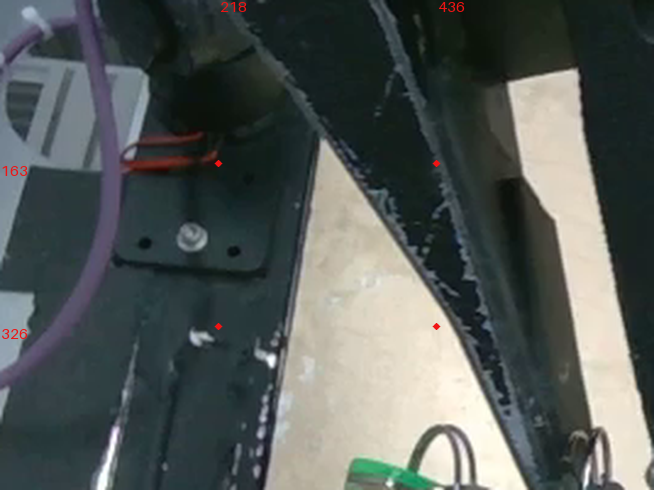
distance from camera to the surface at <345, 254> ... 52.8 centimeters
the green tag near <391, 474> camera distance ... 46.4 centimeters
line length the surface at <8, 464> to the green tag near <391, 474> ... 15.8 centimeters
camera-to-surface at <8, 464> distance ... 48.5 centimeters
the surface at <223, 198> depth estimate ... 53.5 centimeters
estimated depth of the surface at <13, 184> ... 55.0 centimeters
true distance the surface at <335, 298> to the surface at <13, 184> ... 16.0 centimeters
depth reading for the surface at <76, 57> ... 58.2 centimeters
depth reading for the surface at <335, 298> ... 51.8 centimeters
